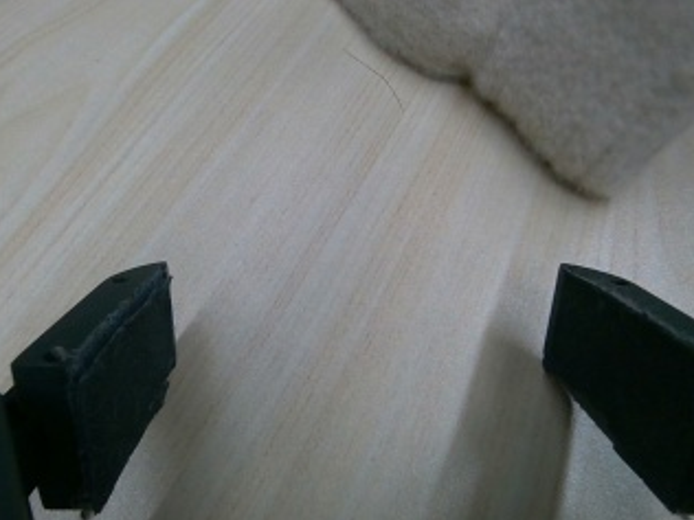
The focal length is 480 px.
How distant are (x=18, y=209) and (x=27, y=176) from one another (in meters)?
0.01

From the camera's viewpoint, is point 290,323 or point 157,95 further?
point 157,95

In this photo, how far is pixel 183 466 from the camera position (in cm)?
9.3

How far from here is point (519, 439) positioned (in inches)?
3.92

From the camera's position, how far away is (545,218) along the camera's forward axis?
12.5 cm

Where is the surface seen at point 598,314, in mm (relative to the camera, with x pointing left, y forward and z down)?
(-42, 82, 9)

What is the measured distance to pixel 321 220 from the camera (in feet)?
0.40

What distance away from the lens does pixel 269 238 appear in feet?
0.39

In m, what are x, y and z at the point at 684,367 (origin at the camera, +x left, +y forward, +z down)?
(-0.045, 0.066, 0.014)

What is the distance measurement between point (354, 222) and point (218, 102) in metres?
0.06

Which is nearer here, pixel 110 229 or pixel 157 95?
pixel 110 229

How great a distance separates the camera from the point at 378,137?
0.442ft

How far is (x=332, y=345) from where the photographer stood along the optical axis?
10.6cm

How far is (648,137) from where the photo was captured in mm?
119

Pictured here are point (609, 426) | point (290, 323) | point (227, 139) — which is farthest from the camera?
point (227, 139)

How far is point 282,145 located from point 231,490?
0.09 metres

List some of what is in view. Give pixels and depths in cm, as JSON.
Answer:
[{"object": "glove", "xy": [565, 64], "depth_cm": 12.5}]

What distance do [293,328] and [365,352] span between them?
0.67 inches
